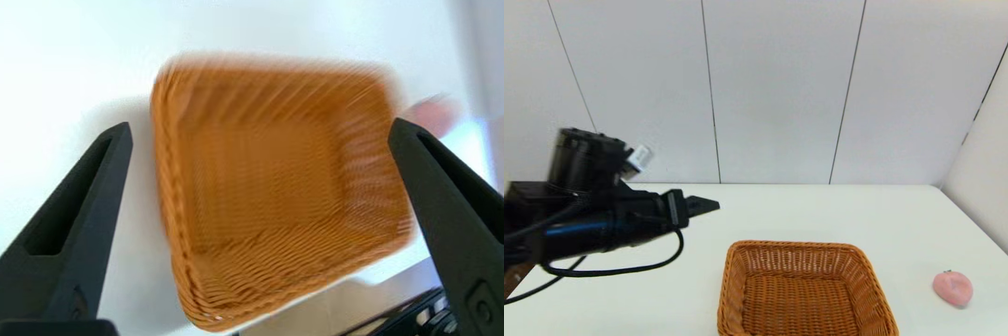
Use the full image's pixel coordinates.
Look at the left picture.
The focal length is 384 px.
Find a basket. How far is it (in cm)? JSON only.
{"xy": [279, 181], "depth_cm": 42.1}
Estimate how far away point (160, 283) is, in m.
0.339
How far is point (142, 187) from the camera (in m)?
0.342
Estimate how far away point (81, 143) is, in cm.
31.6
